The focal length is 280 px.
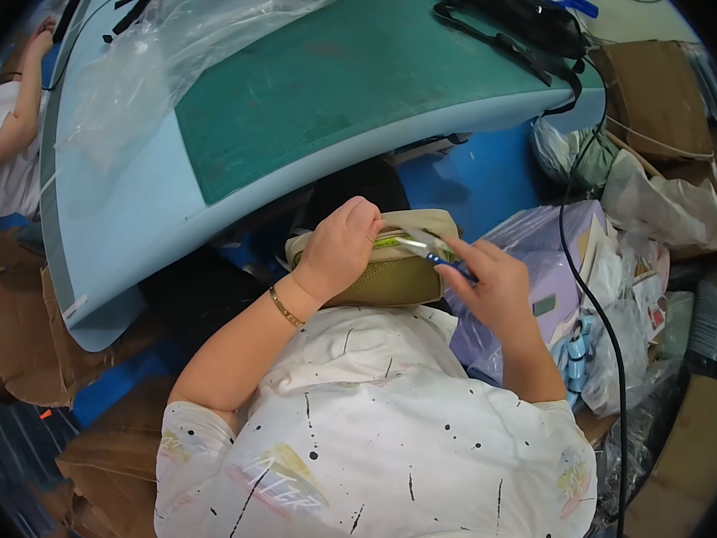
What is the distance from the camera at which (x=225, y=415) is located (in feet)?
0.83

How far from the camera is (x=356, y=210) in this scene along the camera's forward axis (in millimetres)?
278

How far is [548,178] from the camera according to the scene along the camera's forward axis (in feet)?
3.34

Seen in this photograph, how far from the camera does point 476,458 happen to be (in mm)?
176

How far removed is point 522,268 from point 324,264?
8.57 inches

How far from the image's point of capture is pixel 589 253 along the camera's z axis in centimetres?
65.9

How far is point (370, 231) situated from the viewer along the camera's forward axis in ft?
0.96

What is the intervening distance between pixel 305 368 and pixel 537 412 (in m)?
0.28

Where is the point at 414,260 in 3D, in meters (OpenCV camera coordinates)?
(0.068, -0.010, 0.326)

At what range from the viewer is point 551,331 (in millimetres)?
624

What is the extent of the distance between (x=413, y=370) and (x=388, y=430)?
8.7cm

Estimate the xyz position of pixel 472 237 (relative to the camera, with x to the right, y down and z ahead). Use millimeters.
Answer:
(480, -136, 1089)

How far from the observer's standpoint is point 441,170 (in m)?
1.06

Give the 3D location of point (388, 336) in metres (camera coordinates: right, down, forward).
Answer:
(0.039, 0.087, 0.347)

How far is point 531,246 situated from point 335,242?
77.5 centimetres

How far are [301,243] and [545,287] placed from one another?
0.63m

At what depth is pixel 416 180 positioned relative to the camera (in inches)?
41.82

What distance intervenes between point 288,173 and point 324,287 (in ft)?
0.56
